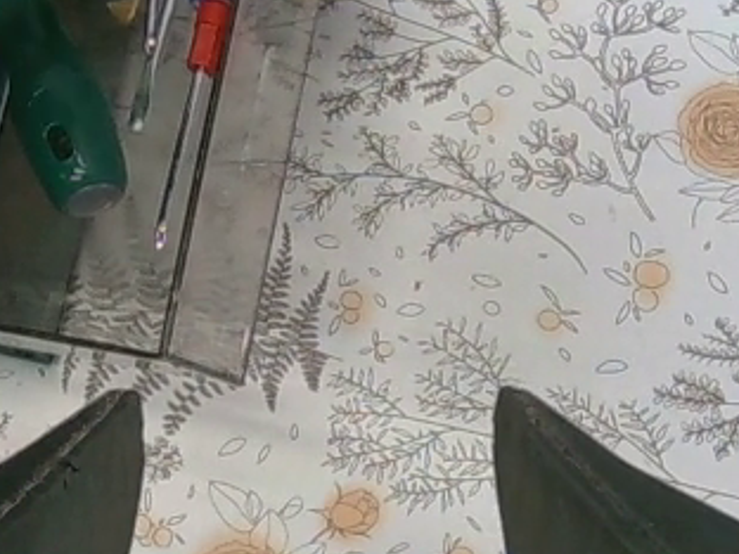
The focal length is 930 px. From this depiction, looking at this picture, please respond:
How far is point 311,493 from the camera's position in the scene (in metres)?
0.36

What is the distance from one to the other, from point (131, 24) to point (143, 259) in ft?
0.37

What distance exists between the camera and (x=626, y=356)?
357 mm

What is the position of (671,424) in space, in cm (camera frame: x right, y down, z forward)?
(11.2, 5.5, 34.9)

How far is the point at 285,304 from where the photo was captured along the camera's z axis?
0.38 meters

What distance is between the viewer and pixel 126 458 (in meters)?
0.14

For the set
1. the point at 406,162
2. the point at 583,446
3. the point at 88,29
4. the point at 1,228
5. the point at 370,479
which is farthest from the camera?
the point at 406,162

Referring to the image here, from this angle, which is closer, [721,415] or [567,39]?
[721,415]

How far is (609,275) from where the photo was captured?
0.36 m

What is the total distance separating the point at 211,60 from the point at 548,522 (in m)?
0.23

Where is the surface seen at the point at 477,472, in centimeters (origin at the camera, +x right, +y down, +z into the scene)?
(4.1, 7.5, 35.6)

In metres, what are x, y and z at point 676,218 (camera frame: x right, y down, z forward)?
(0.118, -0.022, 0.365)

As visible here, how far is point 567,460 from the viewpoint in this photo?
0.11 meters

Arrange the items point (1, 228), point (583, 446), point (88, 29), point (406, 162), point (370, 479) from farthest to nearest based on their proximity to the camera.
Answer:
point (406, 162), point (370, 479), point (1, 228), point (88, 29), point (583, 446)

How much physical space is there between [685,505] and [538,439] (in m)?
0.03

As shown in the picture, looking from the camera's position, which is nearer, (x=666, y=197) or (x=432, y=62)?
(x=666, y=197)

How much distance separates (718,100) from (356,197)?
0.15 m

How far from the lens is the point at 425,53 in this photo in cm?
39.7

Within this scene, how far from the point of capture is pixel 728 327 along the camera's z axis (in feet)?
1.16

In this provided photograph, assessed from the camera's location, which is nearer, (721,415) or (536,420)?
(536,420)

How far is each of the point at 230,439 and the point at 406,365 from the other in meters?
0.08

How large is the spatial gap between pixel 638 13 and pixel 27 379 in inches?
11.76

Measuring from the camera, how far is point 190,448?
37.6cm
